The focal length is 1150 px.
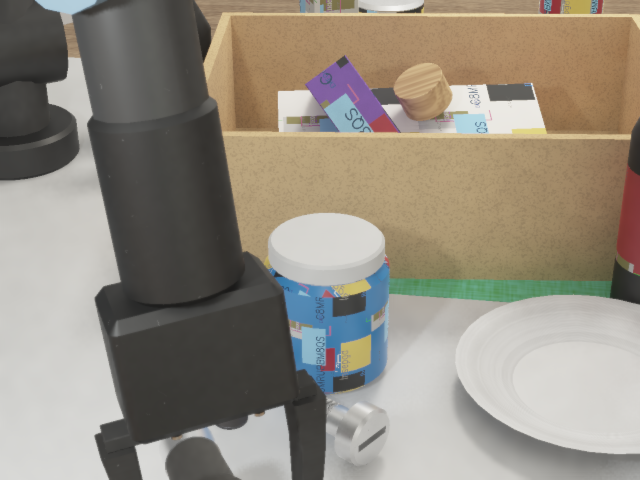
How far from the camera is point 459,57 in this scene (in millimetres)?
1113

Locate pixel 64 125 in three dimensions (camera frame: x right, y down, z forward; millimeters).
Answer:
(-242, -109, 1086)

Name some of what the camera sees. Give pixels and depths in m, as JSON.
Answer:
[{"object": "box", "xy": [349, 100], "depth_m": 0.903}, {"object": "cylinder", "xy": [423, 91], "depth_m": 0.957}]

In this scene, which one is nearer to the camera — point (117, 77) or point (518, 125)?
point (117, 77)

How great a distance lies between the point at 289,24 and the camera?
110.4 cm

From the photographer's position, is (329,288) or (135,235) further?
(329,288)

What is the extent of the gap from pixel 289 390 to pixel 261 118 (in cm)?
72.3

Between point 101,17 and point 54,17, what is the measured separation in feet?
2.208

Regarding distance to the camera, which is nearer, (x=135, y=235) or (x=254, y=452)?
(x=135, y=235)

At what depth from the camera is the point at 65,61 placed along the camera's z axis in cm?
104.7

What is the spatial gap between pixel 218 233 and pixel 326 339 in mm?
321

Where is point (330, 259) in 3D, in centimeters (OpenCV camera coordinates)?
(0.7, 1.2, 72.5)

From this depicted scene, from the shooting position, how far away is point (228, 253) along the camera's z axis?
432 millimetres

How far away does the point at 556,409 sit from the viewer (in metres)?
0.743

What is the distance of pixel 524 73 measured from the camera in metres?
1.119

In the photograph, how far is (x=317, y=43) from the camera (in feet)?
3.649

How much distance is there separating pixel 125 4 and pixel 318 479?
8.55 inches

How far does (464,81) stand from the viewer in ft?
3.691
